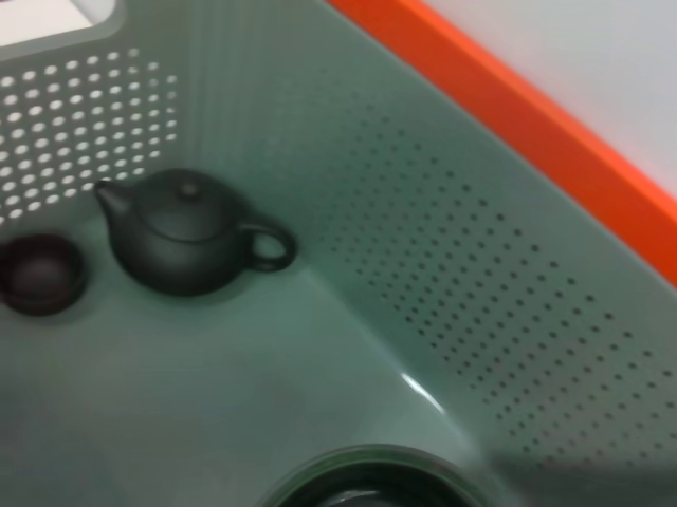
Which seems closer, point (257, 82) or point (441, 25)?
point (441, 25)

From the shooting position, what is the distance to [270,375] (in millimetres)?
350

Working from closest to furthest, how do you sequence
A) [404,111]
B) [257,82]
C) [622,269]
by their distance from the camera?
[622,269], [404,111], [257,82]

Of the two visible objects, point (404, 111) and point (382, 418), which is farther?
point (382, 418)

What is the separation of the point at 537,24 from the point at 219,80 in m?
0.168

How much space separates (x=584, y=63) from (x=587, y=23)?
0.015 m

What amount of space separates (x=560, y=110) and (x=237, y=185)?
205 mm

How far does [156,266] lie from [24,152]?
82 millimetres

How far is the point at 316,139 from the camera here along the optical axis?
0.336 m

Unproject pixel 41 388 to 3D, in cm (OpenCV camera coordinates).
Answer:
(-14.9, 6.5, 31.6)

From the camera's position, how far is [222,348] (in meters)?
0.353

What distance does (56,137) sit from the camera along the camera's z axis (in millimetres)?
318

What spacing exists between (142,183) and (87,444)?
0.446ft

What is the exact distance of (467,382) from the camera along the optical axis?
1.120 feet

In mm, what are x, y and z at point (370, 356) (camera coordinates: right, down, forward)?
(15, 59, 372)

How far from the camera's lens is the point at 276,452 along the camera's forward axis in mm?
326

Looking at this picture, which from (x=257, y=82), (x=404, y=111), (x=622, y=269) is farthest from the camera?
(x=257, y=82)

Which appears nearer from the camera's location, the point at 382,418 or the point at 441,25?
the point at 441,25

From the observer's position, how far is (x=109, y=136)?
33.8cm

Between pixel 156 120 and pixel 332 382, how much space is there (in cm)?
17.4

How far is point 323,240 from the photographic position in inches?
14.74

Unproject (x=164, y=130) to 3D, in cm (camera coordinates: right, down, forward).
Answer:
(-10.1, -7.0, 36.0)

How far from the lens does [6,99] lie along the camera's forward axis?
0.287 metres
